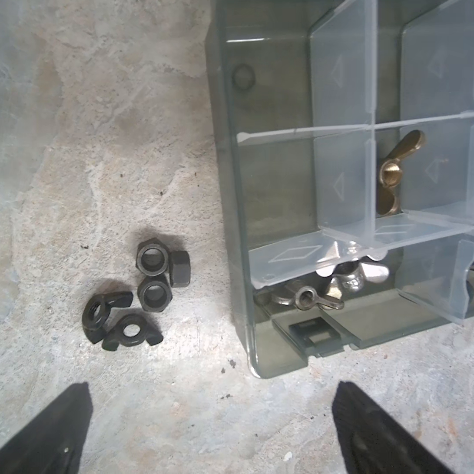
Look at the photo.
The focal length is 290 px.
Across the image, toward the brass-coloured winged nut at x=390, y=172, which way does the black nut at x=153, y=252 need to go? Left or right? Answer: right
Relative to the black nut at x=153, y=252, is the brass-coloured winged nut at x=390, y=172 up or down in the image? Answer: up
